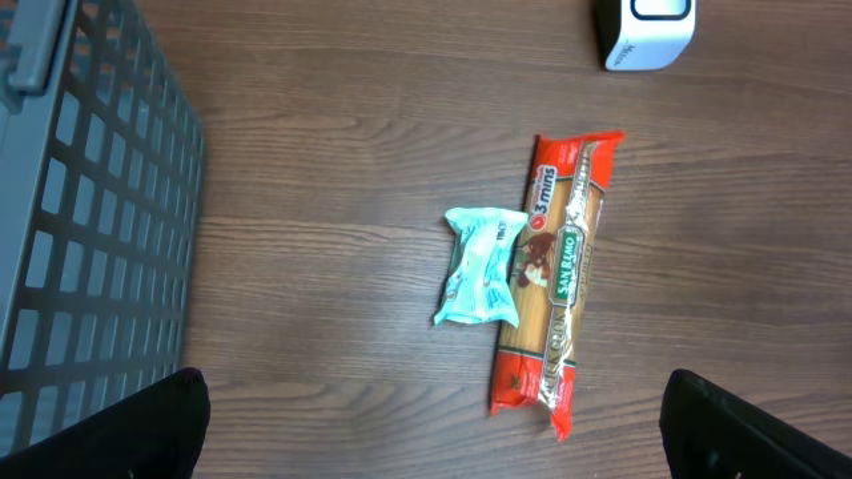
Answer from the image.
Prompt: What offset, measured in the gripper's frame, separates the fingertips from the grey basket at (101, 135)? Tell me briefly.
Response: Shift 194 mm left, 17 mm up and 184 mm forward.

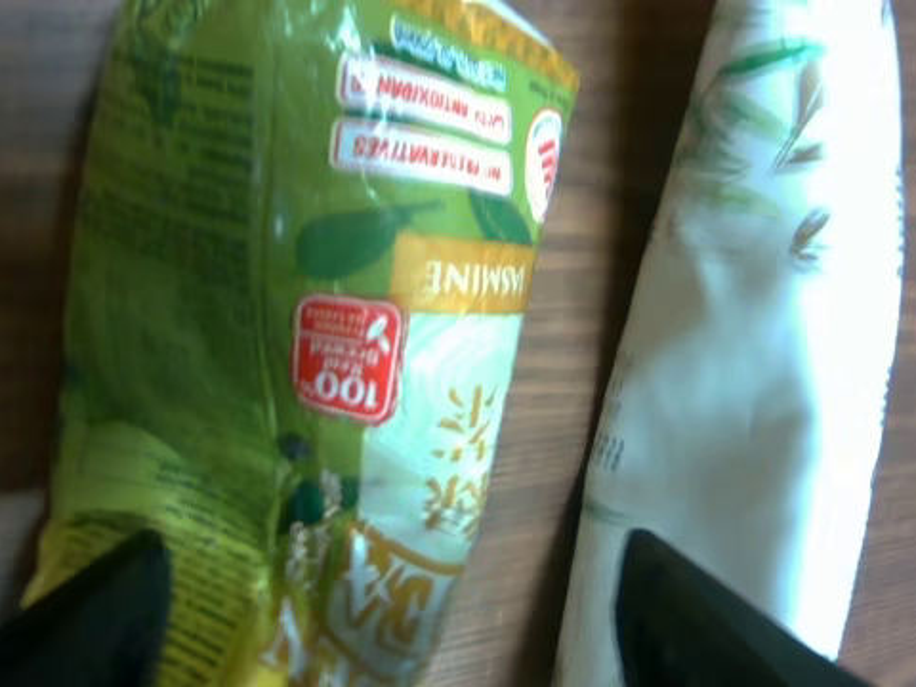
Prompt: What offset, measured in the gripper's frame, separates the fingertips from the white packet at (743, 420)? Tell me briefly.
Response: Shift 67 mm right, 10 mm up and 24 mm forward.

